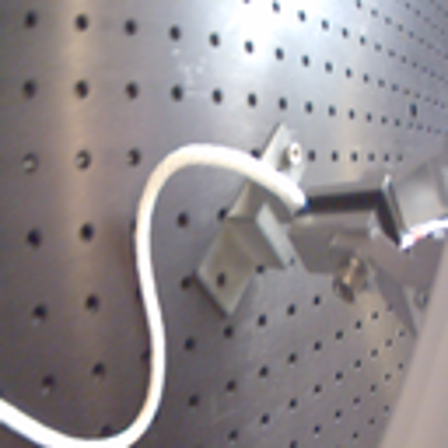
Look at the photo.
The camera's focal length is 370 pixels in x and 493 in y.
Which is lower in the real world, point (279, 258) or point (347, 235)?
Point (279, 258).
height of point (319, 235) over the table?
8.4 cm.
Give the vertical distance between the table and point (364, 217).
10.2 cm.
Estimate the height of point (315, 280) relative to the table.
0.0 cm.
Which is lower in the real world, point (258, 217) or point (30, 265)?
Point (30, 265).
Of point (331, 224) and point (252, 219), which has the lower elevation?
Point (252, 219).
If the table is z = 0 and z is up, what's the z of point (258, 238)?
2.1 cm.
